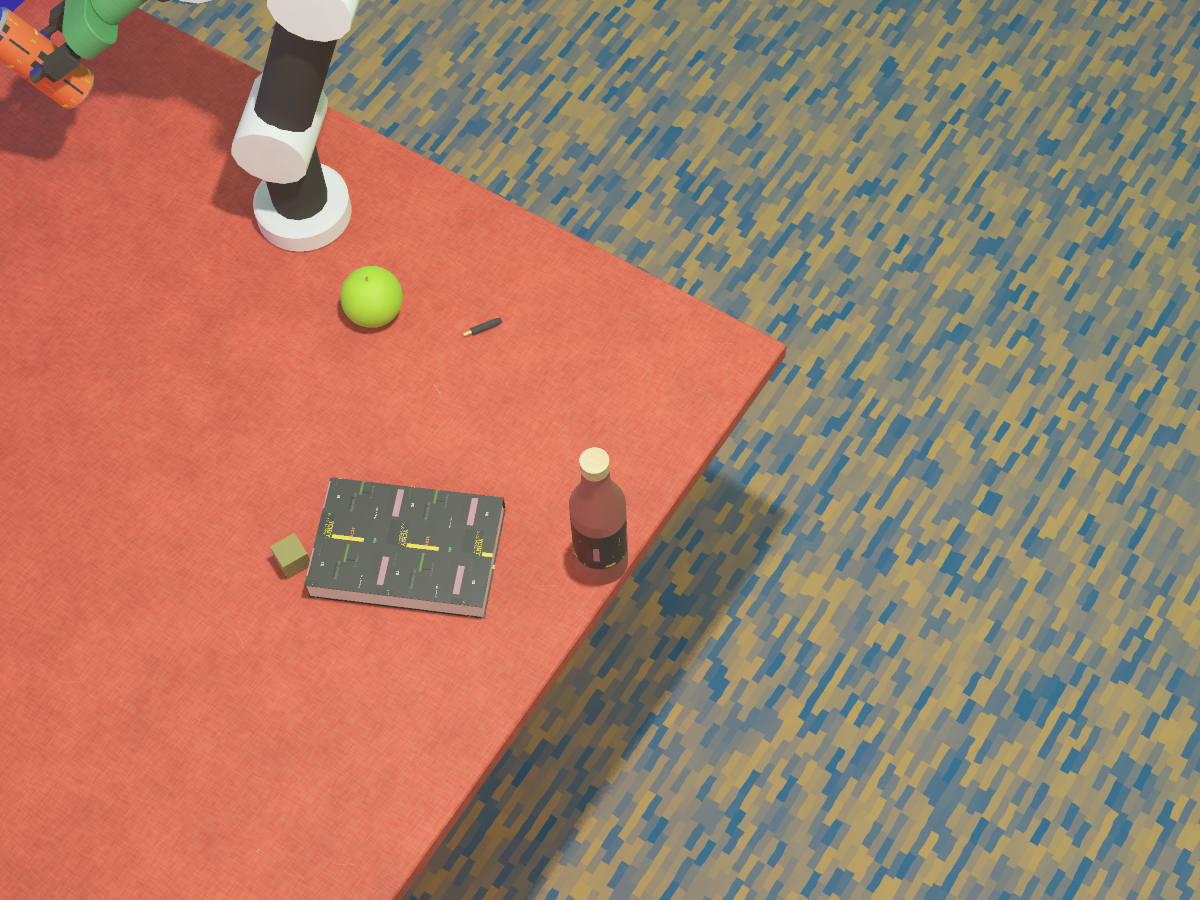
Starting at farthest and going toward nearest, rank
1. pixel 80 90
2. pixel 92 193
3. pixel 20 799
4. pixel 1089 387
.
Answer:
pixel 1089 387, pixel 92 193, pixel 80 90, pixel 20 799

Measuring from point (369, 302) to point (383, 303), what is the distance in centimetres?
1.7

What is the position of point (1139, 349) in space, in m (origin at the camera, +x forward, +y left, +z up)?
(2.992, -0.862, 0.161)

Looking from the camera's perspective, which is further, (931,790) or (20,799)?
(931,790)

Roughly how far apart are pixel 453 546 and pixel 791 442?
38.72 inches

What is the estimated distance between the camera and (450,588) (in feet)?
6.702

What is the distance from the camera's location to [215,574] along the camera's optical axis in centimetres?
209.4

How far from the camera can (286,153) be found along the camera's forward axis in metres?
2.144

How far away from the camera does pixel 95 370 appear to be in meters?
2.231

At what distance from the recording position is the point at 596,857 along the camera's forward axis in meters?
2.615

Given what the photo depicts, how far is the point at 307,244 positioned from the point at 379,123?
1024mm

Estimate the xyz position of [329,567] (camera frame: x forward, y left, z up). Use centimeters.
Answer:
(206.0, 29.7, -12.9)

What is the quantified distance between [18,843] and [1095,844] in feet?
4.775

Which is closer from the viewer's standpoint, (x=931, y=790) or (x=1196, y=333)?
(x=931, y=790)

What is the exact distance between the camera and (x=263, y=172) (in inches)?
86.05

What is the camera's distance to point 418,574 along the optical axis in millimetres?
2052

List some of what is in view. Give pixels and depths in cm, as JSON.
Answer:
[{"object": "bottle", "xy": [598, 521], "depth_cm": 194.6}, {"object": "cube", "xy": [290, 555], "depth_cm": 206.8}]

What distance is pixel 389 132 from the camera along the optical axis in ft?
10.673
